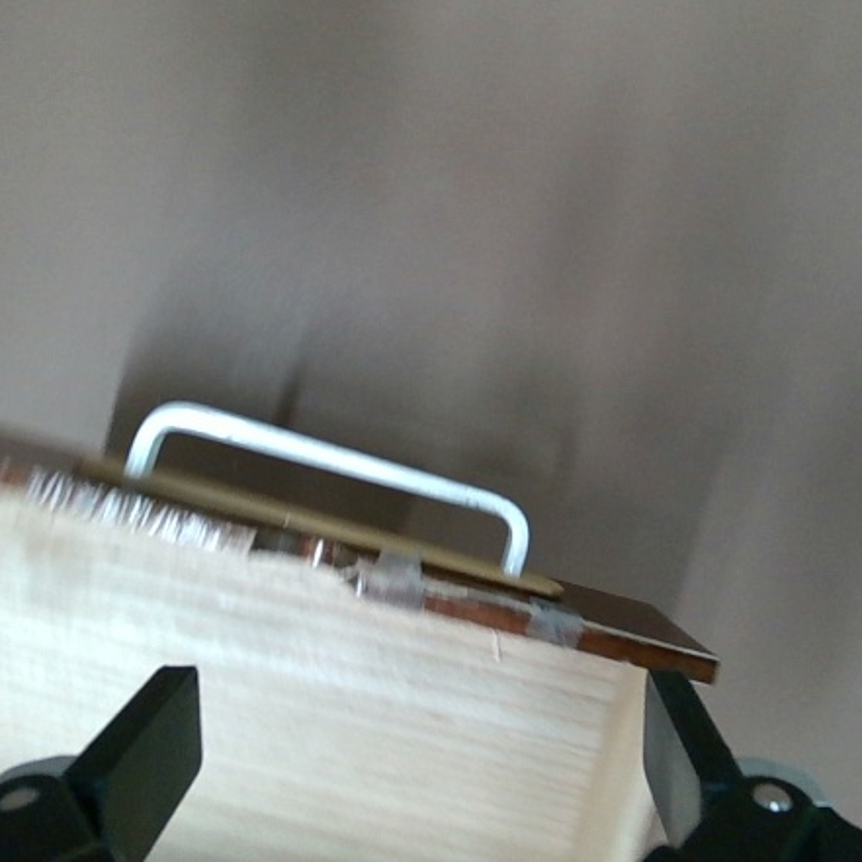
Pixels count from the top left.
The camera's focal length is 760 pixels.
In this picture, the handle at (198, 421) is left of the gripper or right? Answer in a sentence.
To center on the handle at (198, 421), the arm must translate left.

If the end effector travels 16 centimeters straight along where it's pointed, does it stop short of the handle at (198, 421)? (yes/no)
Yes

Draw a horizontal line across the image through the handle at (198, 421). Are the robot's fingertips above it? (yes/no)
No.

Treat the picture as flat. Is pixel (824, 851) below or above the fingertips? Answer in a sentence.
Pixel (824, 851) appears below the fingertips in the picture.

